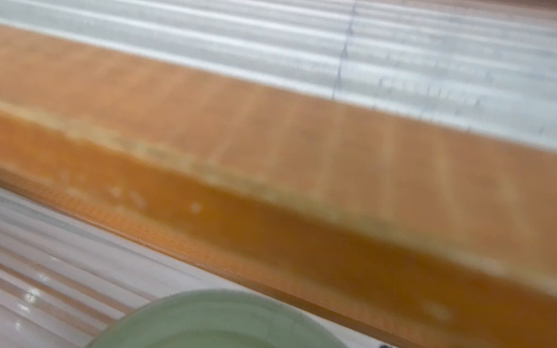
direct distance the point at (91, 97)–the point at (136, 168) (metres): 0.011
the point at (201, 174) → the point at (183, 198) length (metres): 0.003
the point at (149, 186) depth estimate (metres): 0.035
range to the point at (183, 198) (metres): 0.035
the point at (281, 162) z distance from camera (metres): 0.035
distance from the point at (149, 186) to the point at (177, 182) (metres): 0.003
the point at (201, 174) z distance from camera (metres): 0.033
